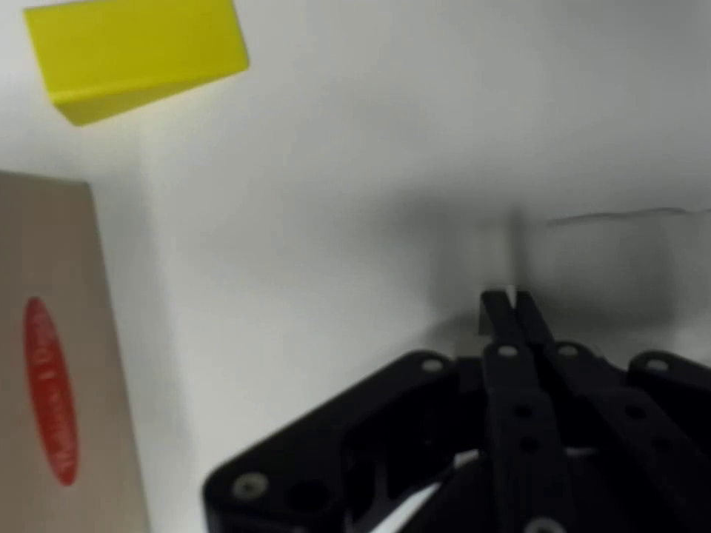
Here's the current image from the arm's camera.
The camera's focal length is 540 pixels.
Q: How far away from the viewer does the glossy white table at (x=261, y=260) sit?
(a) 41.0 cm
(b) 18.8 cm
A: (b) 18.8 cm
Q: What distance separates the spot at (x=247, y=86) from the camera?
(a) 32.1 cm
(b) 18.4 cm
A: (b) 18.4 cm
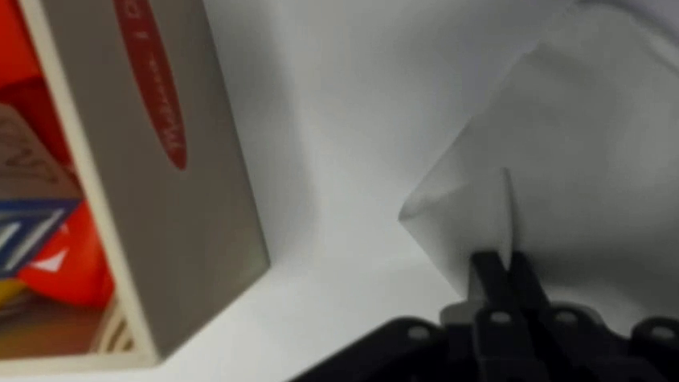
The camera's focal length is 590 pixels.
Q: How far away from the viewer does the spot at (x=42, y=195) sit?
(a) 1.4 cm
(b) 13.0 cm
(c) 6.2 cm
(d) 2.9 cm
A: (b) 13.0 cm
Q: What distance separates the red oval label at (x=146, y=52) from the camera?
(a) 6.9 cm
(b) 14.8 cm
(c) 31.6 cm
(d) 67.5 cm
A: (b) 14.8 cm
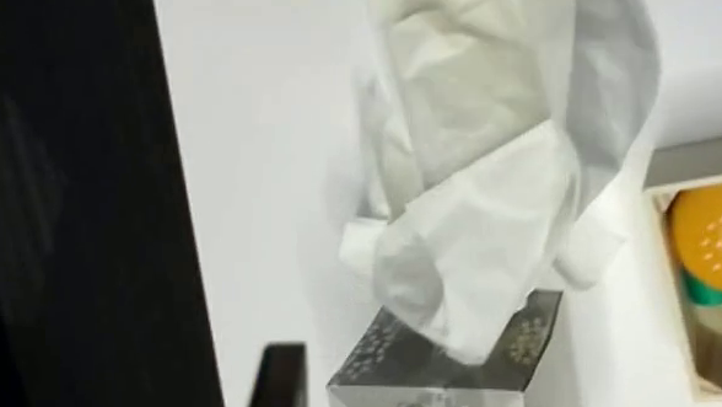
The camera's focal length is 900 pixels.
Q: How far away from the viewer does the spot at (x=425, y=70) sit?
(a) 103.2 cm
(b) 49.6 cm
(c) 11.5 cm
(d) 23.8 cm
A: (b) 49.6 cm
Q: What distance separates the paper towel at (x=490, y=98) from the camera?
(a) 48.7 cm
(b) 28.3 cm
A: (a) 48.7 cm
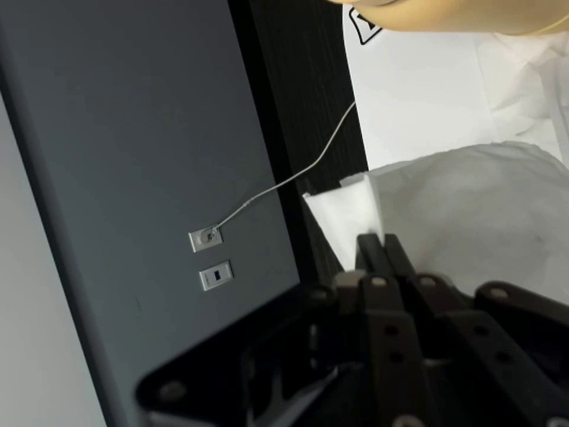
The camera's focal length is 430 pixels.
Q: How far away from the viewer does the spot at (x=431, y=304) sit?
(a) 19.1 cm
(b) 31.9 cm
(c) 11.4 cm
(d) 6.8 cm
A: (c) 11.4 cm
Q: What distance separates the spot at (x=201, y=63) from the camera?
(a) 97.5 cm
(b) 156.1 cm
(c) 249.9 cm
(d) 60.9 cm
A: (b) 156.1 cm
